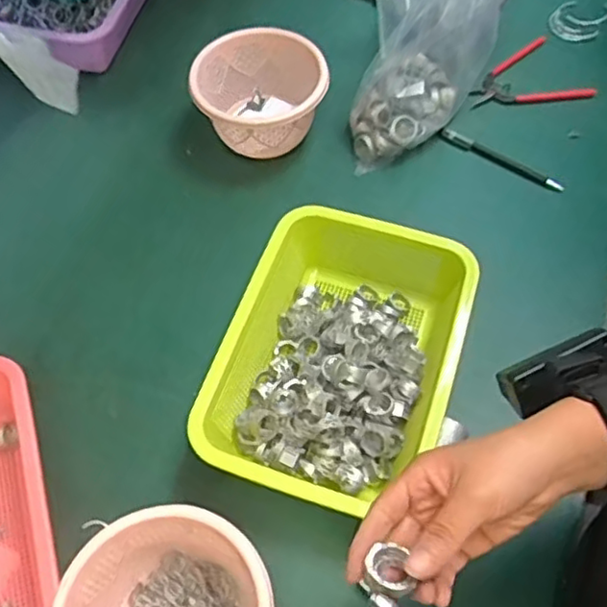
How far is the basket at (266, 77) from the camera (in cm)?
74.4
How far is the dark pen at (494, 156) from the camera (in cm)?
74.5
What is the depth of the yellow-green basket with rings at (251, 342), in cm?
59.1
